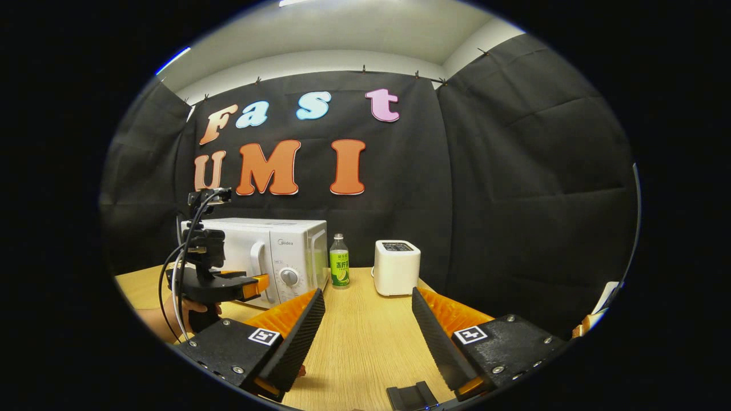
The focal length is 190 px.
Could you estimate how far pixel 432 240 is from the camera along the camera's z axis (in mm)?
833

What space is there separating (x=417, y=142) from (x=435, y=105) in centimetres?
34.7

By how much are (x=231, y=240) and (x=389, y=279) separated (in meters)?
0.428

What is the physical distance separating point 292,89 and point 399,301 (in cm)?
127.0

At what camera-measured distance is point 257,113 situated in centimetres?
75.3

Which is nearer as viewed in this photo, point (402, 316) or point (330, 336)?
point (330, 336)

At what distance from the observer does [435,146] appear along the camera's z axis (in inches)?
33.47

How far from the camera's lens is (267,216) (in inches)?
30.33

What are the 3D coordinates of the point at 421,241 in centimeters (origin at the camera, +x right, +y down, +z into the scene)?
(25.7, 16.9, 83.0)

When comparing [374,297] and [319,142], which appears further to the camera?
[319,142]

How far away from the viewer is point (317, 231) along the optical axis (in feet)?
1.493

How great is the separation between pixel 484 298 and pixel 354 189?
82.1 cm

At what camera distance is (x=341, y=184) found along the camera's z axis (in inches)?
31.70

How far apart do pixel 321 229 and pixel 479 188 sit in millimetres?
684

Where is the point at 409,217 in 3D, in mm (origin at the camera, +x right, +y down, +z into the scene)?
(195, 38, 830)

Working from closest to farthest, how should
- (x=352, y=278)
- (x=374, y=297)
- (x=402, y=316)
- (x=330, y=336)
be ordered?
(x=330, y=336) < (x=402, y=316) < (x=374, y=297) < (x=352, y=278)

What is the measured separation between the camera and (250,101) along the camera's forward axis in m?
0.747

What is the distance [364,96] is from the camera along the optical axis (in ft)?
2.700

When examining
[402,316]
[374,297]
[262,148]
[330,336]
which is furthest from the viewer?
[262,148]

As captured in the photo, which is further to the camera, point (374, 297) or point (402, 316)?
point (374, 297)

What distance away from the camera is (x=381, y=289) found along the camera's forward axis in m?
0.474

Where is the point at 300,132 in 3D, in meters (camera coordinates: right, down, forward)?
(-0.336, -0.441, 0.785)

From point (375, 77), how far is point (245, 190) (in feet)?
3.479
